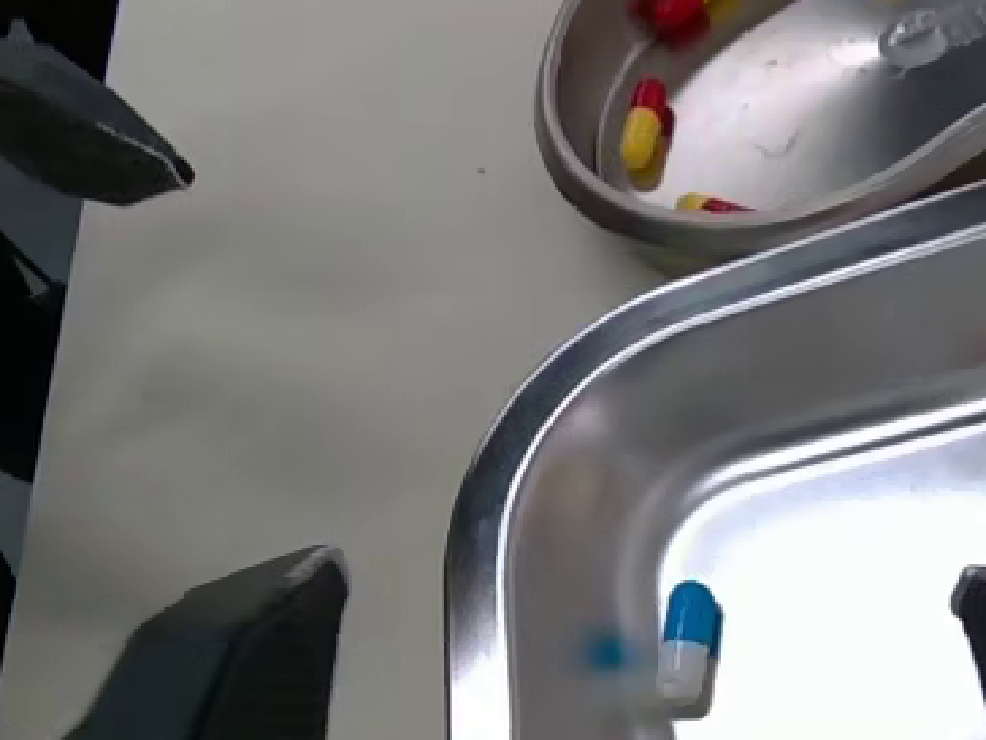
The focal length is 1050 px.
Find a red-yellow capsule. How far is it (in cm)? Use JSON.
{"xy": [648, 120], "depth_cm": 22.9}
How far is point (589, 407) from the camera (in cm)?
17.4
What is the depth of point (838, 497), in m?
0.181
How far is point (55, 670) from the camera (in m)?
0.233
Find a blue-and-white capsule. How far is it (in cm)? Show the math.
Location: (692, 619)
Opposite edges: (676, 712), (699, 584)
Apparent size = √((699 - 676)² + (712 - 584)²) = 130 px
Real size ≈ 2.1 cm
Distance from the camera = focal length × real size / apparent size = 1050 × 2.1 / 130 = 17.0 cm
